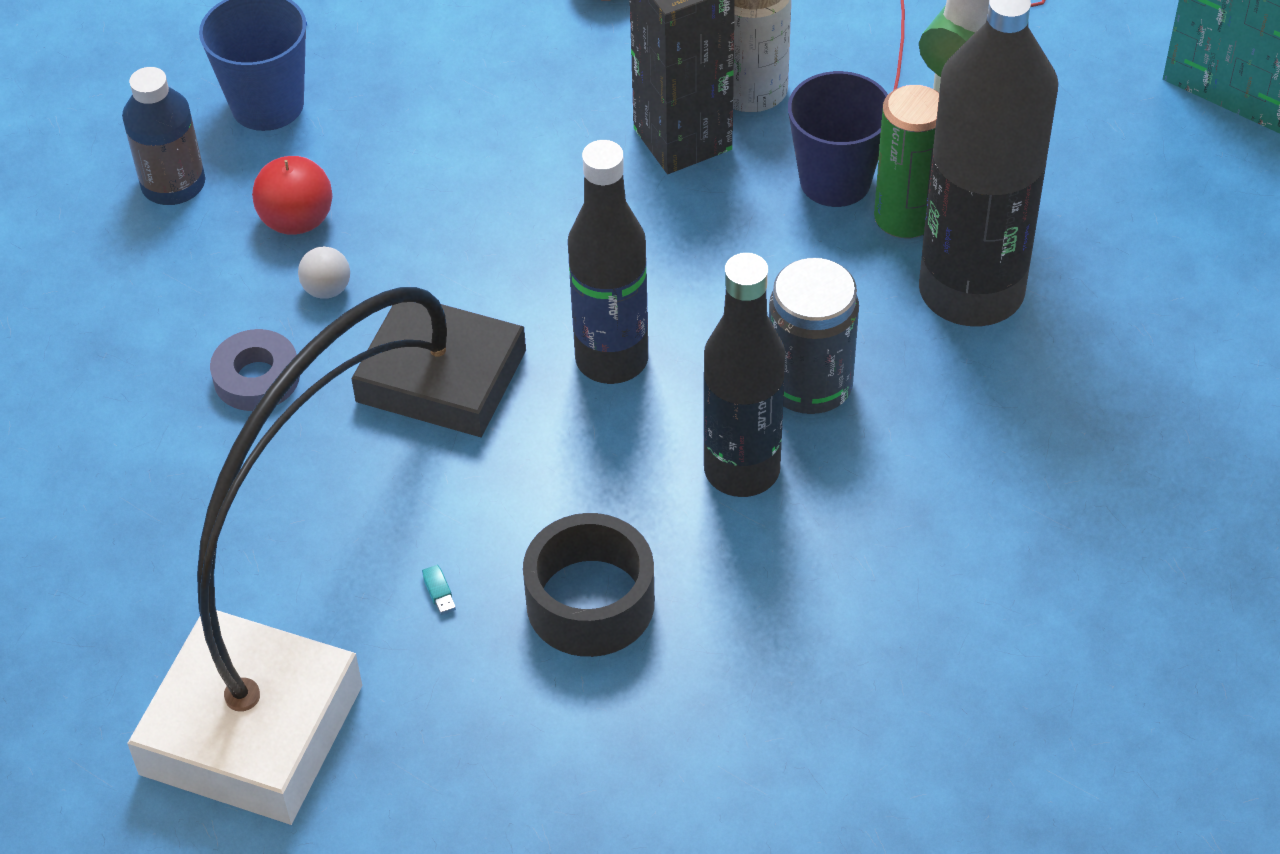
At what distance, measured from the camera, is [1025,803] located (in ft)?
5.587

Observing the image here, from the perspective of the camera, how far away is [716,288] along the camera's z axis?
2005 mm

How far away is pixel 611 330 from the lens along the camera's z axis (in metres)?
1.892

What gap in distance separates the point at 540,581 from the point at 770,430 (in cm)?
20.6

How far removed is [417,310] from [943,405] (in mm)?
429

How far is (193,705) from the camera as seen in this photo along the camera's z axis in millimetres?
1710

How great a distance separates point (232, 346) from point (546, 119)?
0.368m

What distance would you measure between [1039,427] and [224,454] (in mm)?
643

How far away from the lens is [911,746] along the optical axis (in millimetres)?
1733

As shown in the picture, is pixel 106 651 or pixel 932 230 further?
pixel 932 230

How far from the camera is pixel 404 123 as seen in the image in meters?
2.132

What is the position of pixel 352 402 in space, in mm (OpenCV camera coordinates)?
(-230, -20, 1938)

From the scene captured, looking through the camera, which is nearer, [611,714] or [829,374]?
[611,714]

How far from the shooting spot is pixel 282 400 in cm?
193.8

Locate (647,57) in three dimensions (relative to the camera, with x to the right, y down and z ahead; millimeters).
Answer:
(6, -308, 2018)

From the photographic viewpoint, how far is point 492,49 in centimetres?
218.8

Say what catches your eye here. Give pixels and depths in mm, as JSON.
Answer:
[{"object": "cup", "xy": [836, 135], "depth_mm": 2078}, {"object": "bottle", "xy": [987, 170], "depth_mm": 1832}]

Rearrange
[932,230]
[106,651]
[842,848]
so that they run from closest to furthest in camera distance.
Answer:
[842,848]
[106,651]
[932,230]
